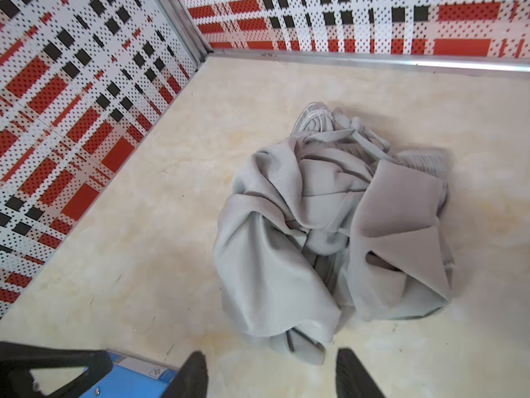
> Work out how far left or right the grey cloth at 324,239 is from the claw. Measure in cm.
4.7 centimeters right.
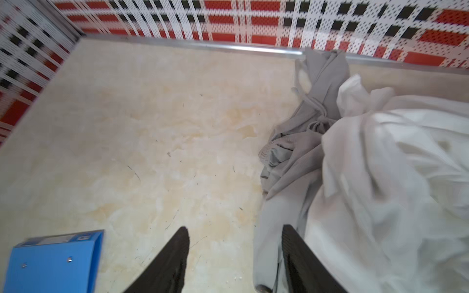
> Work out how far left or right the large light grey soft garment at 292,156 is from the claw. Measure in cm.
8.7 centimeters right.
